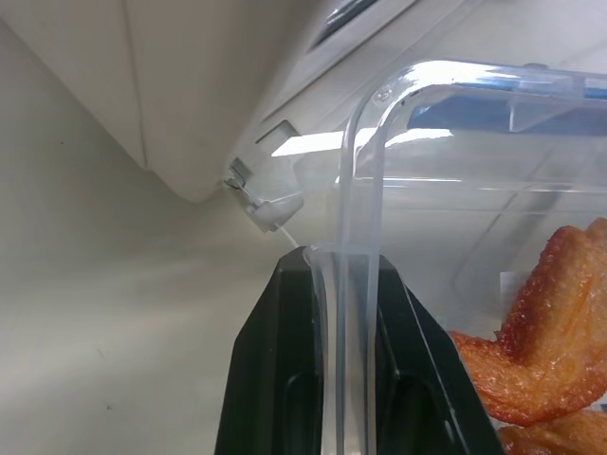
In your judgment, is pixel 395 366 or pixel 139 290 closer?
pixel 395 366

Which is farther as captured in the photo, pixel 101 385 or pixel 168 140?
pixel 101 385

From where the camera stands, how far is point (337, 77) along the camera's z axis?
0.487ft

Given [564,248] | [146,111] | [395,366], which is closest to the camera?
[395,366]

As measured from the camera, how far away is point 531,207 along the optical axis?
0.150m

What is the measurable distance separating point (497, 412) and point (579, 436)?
0.082 ft

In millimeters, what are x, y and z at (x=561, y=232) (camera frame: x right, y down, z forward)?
(86, 1, 122)

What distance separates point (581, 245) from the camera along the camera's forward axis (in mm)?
116

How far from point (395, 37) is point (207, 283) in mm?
135

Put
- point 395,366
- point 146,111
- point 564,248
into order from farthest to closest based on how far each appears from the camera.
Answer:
point 564,248
point 146,111
point 395,366

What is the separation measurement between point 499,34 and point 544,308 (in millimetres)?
147

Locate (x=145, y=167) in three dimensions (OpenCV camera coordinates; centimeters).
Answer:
(-5.2, -2.1, 12.4)

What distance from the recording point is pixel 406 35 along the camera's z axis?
0.556ft

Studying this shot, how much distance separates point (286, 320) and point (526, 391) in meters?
0.080

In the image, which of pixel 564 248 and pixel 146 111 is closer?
pixel 146 111

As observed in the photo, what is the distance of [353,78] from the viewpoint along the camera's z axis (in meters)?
0.152

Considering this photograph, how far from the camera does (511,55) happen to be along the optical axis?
18.8 centimetres

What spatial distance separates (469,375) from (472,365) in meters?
0.050

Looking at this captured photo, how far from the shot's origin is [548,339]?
0.107 metres

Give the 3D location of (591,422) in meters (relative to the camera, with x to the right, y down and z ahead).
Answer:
(0.082, 0.055, 0.105)

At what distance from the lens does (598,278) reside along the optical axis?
11.3 cm

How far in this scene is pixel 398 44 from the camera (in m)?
0.167
